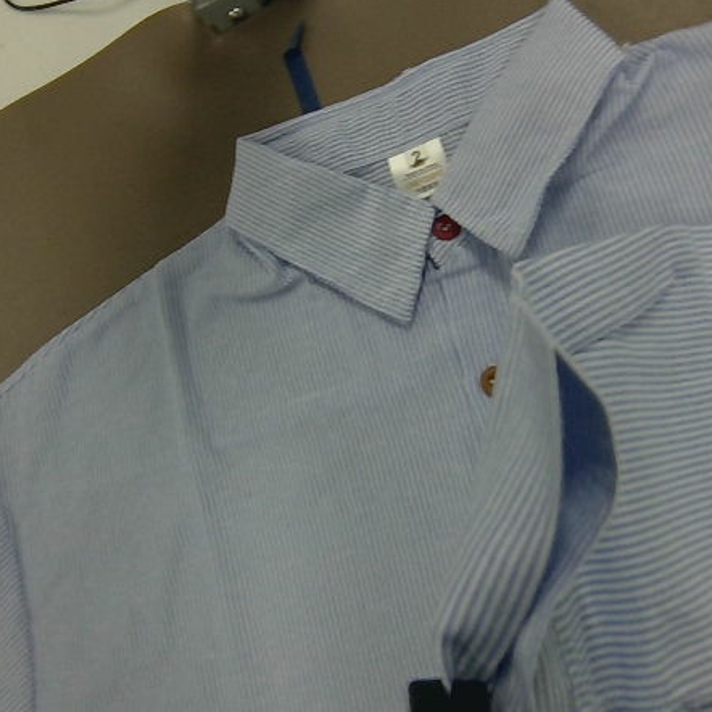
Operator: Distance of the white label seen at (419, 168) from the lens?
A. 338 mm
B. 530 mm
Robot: A.
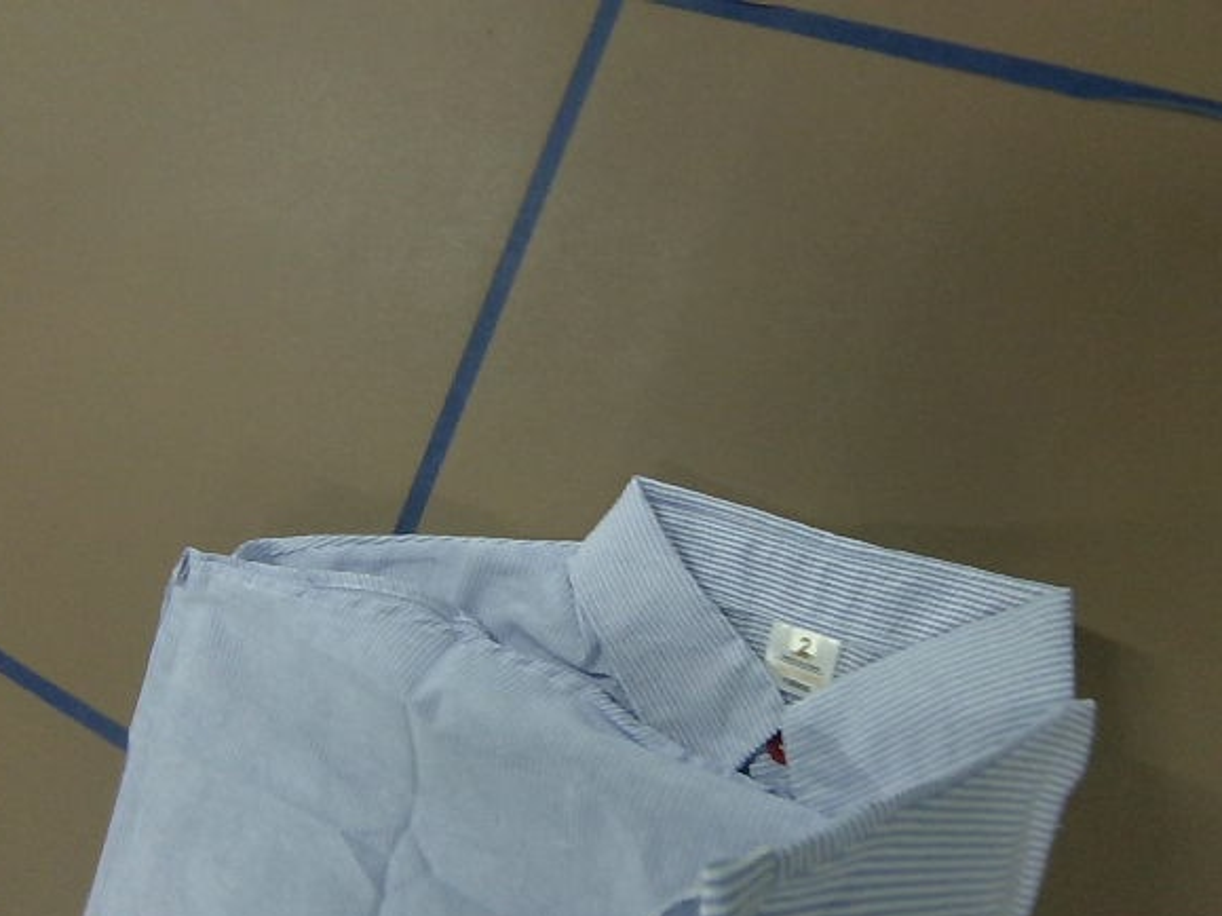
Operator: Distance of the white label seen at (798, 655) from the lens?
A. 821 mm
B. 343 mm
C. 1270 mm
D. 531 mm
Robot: B.
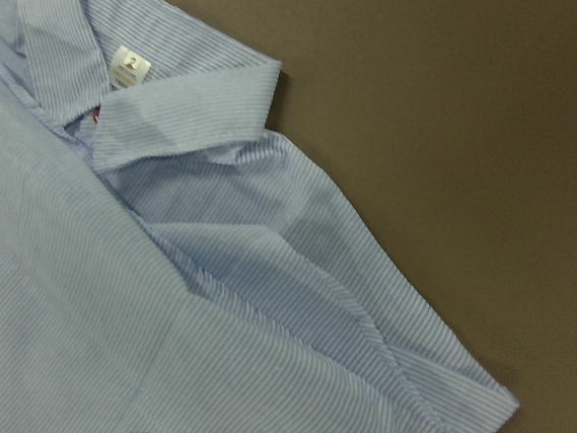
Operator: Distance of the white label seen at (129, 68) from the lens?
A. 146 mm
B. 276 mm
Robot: B.
